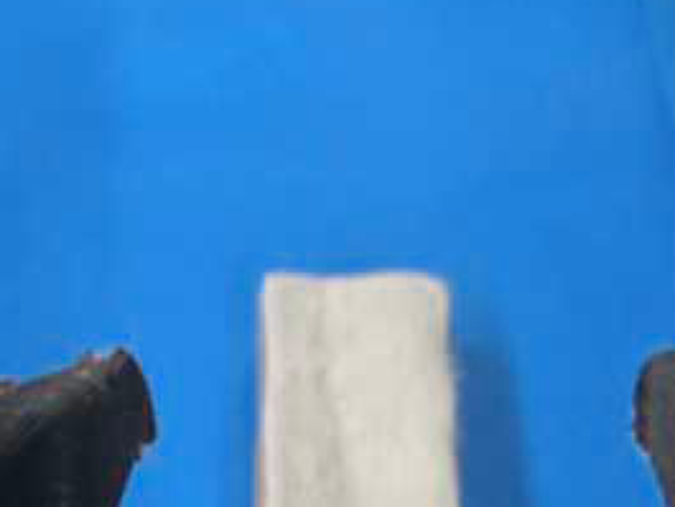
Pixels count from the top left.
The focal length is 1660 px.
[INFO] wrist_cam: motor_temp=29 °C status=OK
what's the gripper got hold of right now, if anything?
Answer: Nothing, jaws are open
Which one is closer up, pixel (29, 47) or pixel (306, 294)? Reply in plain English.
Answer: Pixel (306, 294), it seems.
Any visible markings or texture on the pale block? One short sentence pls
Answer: It has a faint, slightly darker grey streak running along its length.
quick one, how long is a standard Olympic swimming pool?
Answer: 50 metres
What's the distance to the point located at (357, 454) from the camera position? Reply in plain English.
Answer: The point located at (357, 454) sits about 0.447 metres away.
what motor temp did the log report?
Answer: 29 °C
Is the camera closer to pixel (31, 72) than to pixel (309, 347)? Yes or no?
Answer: No.
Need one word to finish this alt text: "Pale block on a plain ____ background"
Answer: Blue
